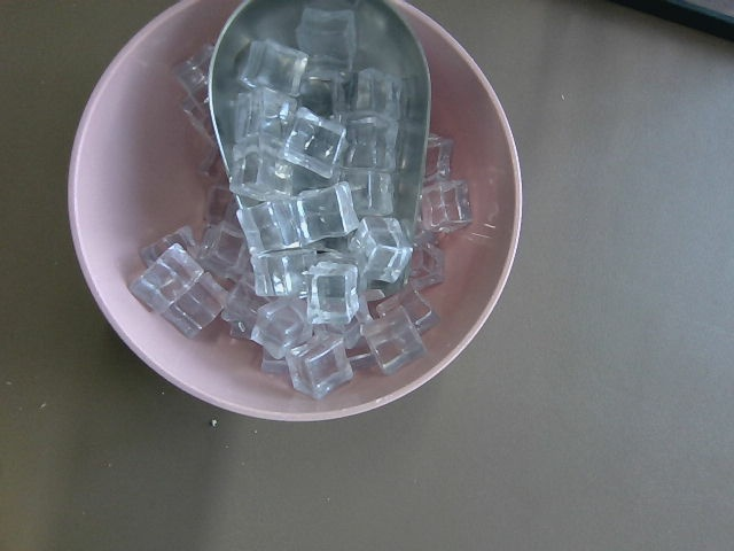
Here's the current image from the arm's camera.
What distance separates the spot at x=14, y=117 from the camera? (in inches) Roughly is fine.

Roughly 12 in.

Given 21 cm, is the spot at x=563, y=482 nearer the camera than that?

no

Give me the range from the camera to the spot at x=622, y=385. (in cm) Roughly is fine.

Approximately 35 cm.

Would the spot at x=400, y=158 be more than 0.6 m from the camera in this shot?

no

